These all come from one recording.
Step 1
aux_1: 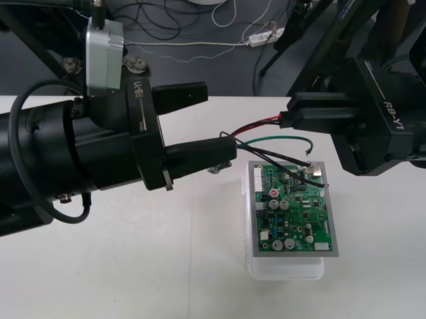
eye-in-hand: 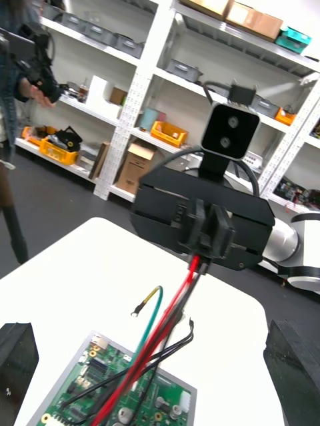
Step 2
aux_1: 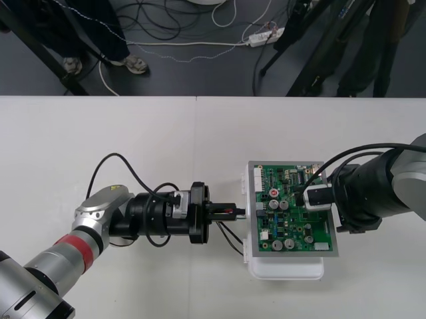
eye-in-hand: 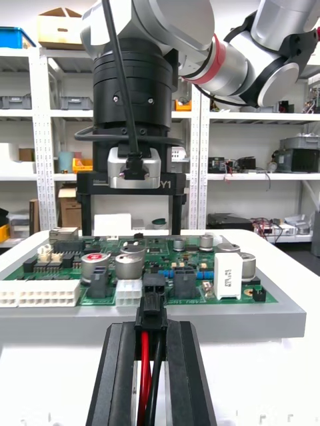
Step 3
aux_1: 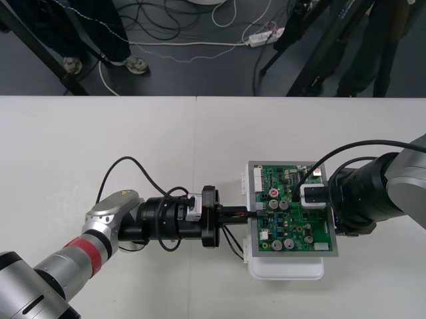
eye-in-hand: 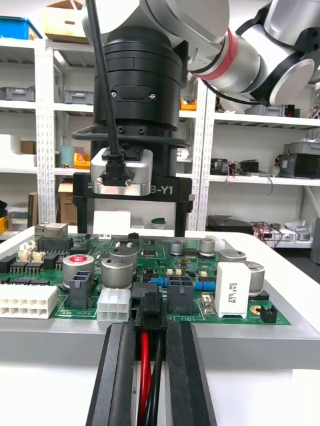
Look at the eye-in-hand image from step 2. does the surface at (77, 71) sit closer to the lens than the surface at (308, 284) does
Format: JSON {"estimate": false}
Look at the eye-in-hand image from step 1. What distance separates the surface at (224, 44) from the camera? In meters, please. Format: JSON {"estimate_m": 2.5}
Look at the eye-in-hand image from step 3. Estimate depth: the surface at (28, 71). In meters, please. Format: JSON {"estimate_m": 2.7}
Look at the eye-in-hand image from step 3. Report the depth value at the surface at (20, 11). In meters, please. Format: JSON {"estimate_m": 2.5}
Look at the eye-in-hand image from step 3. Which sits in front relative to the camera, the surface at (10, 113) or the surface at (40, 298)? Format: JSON {"estimate": "surface at (40, 298)"}
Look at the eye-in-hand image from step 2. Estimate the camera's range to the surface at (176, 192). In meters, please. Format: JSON {"estimate_m": 0.3}
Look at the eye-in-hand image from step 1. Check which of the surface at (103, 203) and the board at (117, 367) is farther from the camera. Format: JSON {"estimate": "surface at (103, 203)"}
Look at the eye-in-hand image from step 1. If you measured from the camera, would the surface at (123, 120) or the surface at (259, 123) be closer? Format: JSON {"estimate": "surface at (259, 123)"}
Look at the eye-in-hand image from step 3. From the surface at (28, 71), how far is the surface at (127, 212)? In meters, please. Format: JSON {"estimate_m": 1.8}
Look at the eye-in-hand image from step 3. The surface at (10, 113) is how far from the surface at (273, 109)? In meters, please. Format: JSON {"estimate_m": 2.6}
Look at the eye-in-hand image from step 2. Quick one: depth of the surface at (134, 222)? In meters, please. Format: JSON {"estimate_m": 2.8}
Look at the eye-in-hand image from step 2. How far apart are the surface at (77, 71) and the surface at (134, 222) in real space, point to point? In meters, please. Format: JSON {"estimate_m": 1.7}
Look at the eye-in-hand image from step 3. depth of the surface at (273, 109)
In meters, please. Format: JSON {"estimate_m": 2.4}
